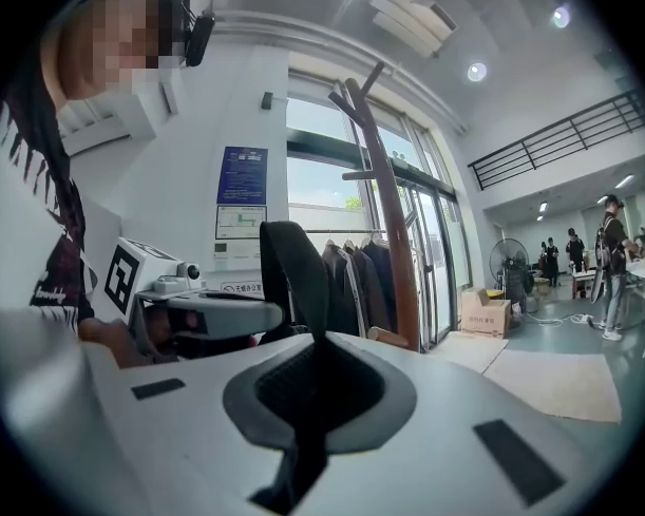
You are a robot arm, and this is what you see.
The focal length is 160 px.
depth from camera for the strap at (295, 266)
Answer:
roughly 107 millimetres
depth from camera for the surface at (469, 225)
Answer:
roughly 2555 millimetres
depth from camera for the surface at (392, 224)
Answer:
roughly 225 millimetres
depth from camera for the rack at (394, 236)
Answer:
roughly 224 millimetres
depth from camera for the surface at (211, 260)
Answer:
roughly 779 millimetres
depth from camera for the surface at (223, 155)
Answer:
roughly 854 millimetres
